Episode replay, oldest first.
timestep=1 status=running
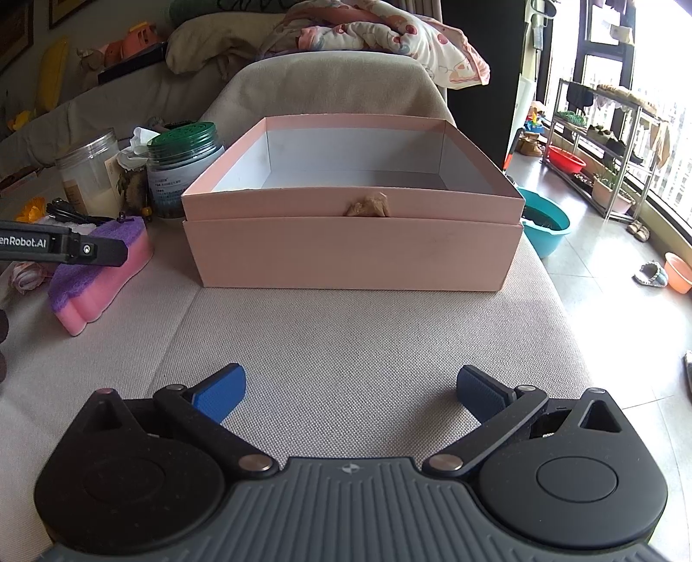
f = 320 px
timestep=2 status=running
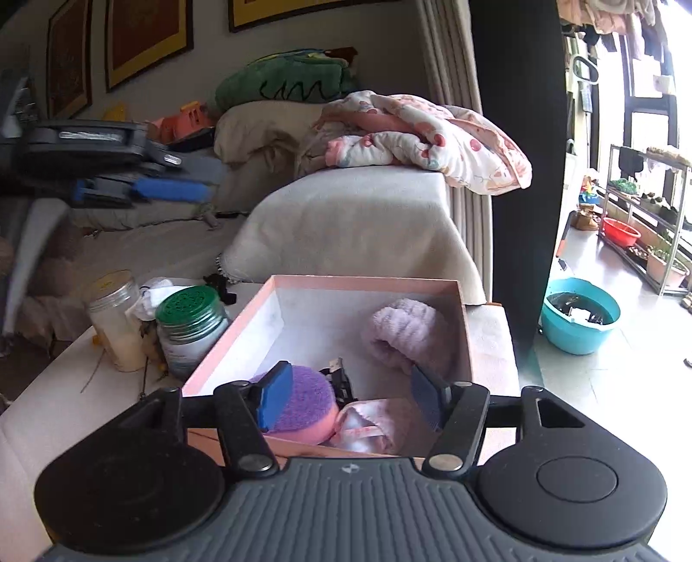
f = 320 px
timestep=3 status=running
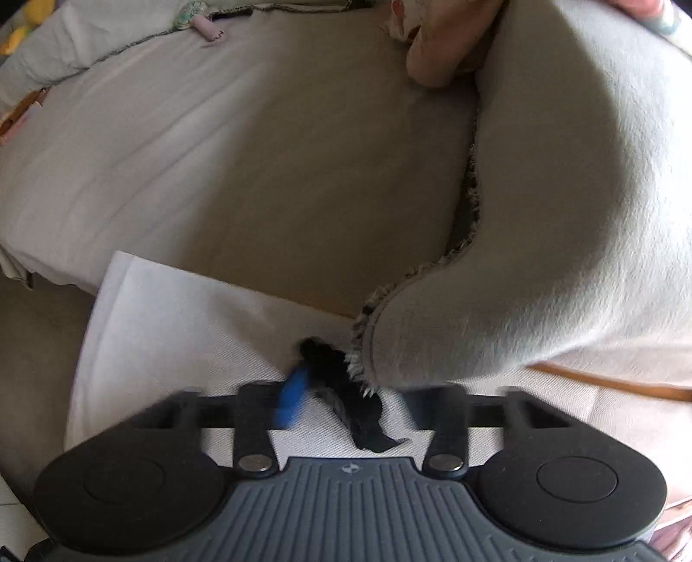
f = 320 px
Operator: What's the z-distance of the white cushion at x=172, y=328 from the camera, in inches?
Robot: 7.4 inches
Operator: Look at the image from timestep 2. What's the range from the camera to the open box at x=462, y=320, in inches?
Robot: 10.1 inches
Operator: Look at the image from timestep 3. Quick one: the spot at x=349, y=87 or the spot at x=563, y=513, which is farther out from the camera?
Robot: the spot at x=349, y=87
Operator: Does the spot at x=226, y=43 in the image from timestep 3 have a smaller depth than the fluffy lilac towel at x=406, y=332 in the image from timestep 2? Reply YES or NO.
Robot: NO
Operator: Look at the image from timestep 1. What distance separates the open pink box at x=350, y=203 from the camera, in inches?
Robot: 6.5 inches
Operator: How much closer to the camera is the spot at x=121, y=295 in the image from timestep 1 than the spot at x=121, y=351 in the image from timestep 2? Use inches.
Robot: 4.0 inches
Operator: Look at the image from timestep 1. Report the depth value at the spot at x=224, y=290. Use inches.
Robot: 8.0 inches
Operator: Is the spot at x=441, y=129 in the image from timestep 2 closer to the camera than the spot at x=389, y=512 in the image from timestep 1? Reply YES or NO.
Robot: NO
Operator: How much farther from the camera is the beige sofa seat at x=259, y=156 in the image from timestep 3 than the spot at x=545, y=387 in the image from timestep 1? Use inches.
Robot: 6.3 inches
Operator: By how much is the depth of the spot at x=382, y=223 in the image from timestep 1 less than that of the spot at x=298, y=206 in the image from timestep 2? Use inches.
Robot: 9.0 inches
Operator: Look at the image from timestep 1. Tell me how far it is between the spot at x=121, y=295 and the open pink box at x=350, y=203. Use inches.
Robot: 7.1 inches
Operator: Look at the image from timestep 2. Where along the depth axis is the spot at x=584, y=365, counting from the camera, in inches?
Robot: 36.4 inches
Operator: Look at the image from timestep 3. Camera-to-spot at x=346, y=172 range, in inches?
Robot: 11.4 inches
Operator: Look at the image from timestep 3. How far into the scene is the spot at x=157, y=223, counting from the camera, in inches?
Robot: 12.0 inches
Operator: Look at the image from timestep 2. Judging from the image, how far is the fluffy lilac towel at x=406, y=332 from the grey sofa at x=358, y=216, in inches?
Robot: 6.5 inches
